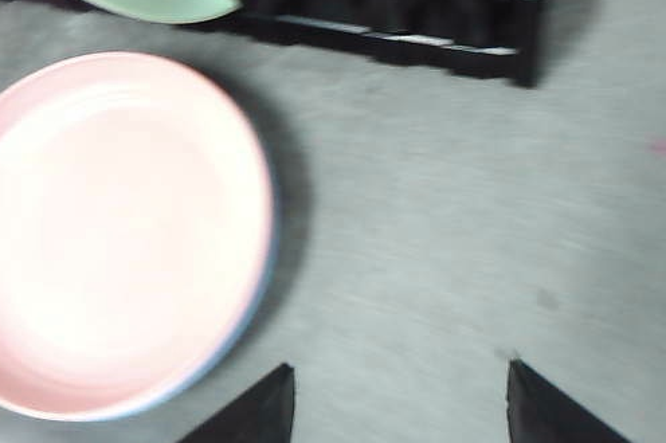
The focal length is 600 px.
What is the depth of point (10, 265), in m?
0.35
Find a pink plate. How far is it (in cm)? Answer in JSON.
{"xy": [116, 192], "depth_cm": 35.3}
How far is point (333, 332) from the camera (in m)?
0.32
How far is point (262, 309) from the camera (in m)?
0.33
